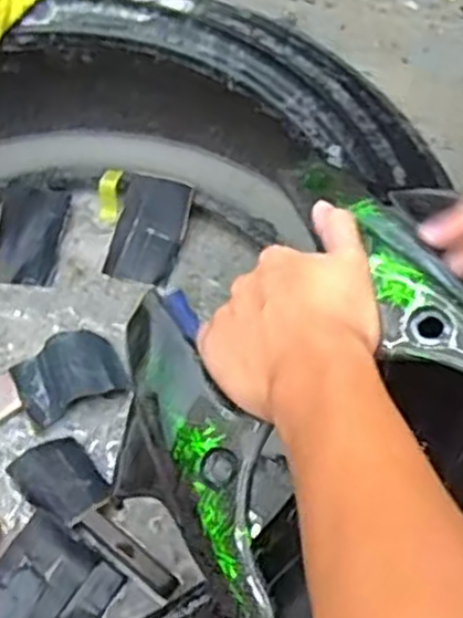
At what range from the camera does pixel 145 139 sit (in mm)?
878

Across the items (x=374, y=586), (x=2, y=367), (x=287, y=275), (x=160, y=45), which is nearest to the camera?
(x=374, y=586)

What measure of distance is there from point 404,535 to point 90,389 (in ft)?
1.661

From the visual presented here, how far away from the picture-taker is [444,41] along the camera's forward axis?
1.035m

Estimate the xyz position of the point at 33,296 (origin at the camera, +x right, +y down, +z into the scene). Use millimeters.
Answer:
(-206, -13, 828)

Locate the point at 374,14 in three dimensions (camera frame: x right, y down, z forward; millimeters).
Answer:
(192, -396, 1061)

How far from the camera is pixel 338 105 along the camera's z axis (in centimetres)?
62.0

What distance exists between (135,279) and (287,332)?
1.492 ft

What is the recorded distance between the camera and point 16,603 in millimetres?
657

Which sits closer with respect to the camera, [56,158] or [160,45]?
[160,45]

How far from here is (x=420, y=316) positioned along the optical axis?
0.431 m

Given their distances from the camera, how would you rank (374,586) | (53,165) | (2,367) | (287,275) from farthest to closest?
(53,165), (2,367), (287,275), (374,586)

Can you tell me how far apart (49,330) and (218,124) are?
298mm

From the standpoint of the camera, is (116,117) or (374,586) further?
(116,117)

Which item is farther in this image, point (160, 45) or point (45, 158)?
point (45, 158)

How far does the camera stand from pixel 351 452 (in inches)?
12.32

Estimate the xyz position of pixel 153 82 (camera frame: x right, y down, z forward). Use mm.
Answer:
(-86, -248, 858)

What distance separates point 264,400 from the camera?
1.292 feet

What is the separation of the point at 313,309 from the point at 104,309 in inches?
17.44

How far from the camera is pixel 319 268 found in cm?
42.3

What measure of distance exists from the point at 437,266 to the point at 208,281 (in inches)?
16.16

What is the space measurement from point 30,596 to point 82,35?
0.476 metres

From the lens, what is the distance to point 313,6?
42.50 inches
